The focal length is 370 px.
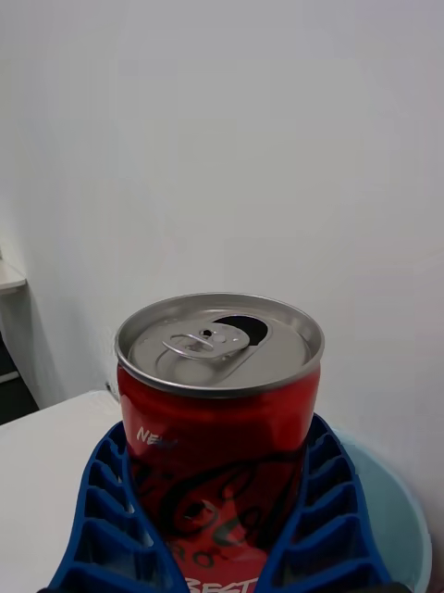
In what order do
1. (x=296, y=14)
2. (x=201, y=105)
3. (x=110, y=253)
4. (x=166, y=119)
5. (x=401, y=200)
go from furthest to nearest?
(x=110, y=253) > (x=166, y=119) > (x=201, y=105) > (x=296, y=14) > (x=401, y=200)

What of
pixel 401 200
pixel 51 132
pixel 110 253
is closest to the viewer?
pixel 401 200

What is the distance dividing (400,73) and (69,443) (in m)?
0.700

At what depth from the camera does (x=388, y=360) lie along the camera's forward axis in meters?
0.262

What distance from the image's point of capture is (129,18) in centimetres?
42.1

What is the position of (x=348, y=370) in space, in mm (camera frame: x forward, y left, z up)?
(292, -105, -57)

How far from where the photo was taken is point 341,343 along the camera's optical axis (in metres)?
0.291

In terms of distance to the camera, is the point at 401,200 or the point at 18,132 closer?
the point at 401,200

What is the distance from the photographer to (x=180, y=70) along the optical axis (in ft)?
1.215

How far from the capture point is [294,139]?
281 mm

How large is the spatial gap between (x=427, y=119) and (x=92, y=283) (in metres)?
0.683

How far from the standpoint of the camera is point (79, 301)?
0.878 m

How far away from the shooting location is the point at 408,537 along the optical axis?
0.764ft

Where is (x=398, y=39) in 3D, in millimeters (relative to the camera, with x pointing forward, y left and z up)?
(207, -104, 149)

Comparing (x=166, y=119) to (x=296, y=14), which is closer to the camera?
(x=296, y=14)

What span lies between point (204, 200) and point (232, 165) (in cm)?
5.9

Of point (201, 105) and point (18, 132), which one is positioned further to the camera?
point (18, 132)

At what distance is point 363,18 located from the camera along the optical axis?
21.9 centimetres

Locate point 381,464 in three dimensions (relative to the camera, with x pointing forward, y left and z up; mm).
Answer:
(276, -125, -127)

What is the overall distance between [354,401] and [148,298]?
356 mm

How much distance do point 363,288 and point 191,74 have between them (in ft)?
0.887

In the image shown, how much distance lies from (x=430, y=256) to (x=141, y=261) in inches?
16.30

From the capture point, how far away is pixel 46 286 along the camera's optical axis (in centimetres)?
114.1
